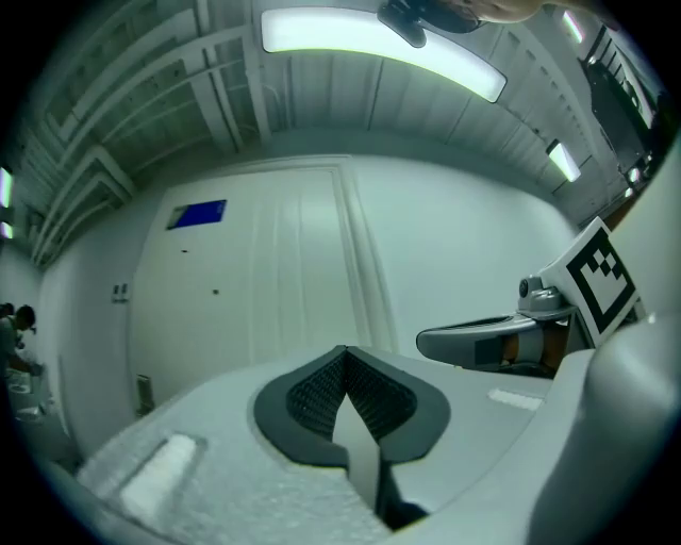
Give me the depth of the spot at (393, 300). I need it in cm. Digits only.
47.5
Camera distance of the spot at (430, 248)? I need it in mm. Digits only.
563
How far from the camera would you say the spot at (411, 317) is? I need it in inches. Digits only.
18.1
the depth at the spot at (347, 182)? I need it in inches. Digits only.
25.2
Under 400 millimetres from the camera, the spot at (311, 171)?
no
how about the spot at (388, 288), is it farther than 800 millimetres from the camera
no
